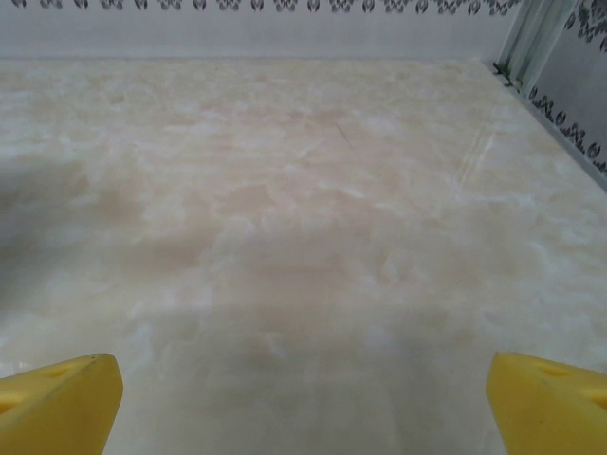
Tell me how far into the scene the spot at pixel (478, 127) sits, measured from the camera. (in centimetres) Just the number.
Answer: 31.8
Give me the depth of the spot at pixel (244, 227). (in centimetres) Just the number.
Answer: 22.8
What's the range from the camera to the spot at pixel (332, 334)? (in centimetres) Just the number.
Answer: 18.2
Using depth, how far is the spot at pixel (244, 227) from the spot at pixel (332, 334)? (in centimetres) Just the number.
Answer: 8.6
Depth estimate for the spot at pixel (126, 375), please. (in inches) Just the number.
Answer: 6.5
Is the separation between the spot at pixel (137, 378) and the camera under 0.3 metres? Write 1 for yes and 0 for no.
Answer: 1
